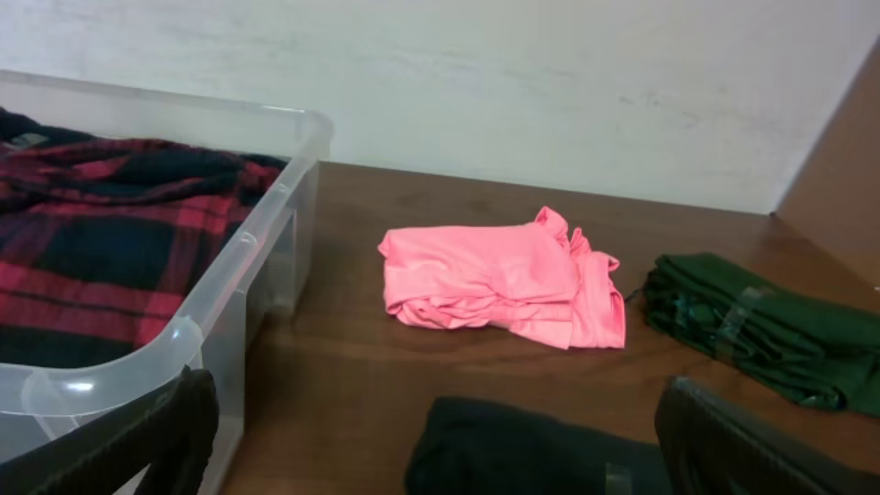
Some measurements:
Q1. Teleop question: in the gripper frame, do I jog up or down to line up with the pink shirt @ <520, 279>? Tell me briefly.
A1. Go down.

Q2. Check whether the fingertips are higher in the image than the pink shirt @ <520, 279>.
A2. No.

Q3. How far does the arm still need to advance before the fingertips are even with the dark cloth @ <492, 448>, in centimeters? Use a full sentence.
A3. Along the tool axis, the dark cloth @ <492, 448> sits beyond the tool tip by 10.9 cm.

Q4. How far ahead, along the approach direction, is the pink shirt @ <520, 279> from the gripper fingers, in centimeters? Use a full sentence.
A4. The gripper's remaining advance to be level with the pink shirt is 24.2 cm.

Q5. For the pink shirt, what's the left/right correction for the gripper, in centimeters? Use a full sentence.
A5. I need to move sideways to line up with the pink shirt, and the move is 6.6 cm to the right.

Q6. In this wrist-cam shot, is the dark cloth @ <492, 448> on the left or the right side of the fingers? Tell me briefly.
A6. The dark cloth @ <492, 448> lies to the gripper's right.

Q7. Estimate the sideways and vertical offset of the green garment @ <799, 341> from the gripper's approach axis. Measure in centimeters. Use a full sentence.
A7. Move the gripper 26.9 cm to the right and 13.1 cm down.

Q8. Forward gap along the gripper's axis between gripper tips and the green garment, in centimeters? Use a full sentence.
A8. The fingertips would draw even with the green garment after a forward move of 20.0 cm.

